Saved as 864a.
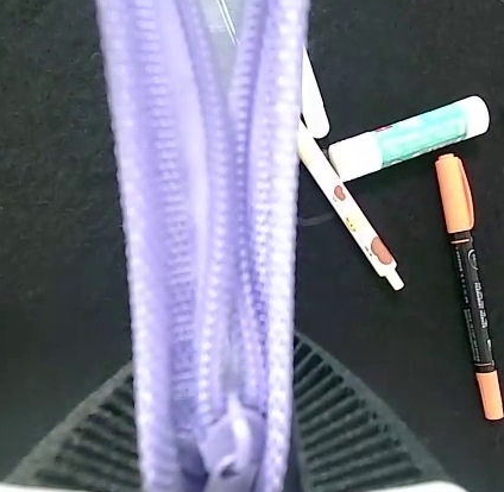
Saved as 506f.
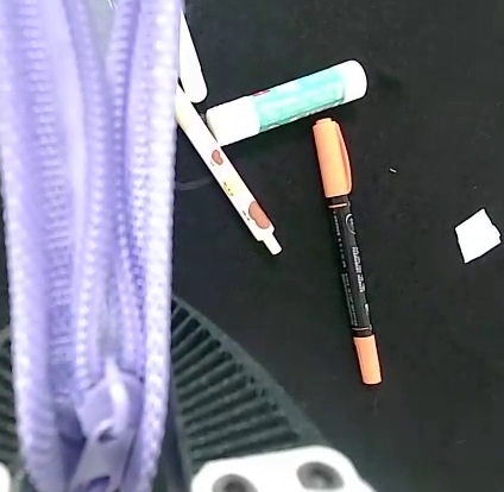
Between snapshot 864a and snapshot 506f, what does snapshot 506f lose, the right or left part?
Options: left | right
left

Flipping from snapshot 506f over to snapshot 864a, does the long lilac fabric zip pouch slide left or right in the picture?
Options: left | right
right

